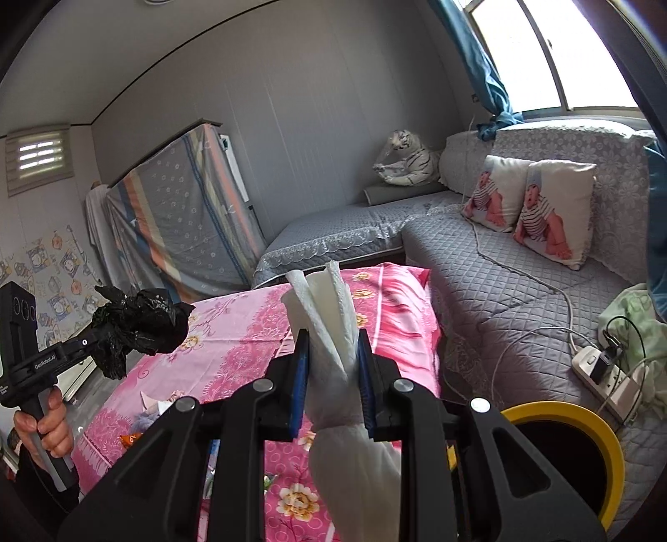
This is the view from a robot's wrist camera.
**checking depth order, pixel (x=209, y=243) or the point at pixel (x=329, y=329) nearer the camera?**
the point at pixel (x=329, y=329)

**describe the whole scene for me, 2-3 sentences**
A room with grey panelled walls and a corner sofa under quilted grey covers, with a window and blue curtains at the upper right. In the middle is a surface draped in a pink floral cloth, with a yellow-rimmed dark bin to its right. A hand at the left holds a second gripper with a crumpled black plastic bag at its tip.

**Pixel (x=269, y=272): less than 100 in from camera?**
yep

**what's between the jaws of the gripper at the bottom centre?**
It's gripping a bunched-up piece of soft white material.

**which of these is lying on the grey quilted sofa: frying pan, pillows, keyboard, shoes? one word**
Pillows

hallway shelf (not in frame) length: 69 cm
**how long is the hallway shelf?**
69 cm

**Find the depth of pixel (x=231, y=405). Measure in inches.**
2.6 in

**dist pixel (x=221, y=345) to the point at pixel (x=329, y=329)? Measure in inches.**
21.0 in

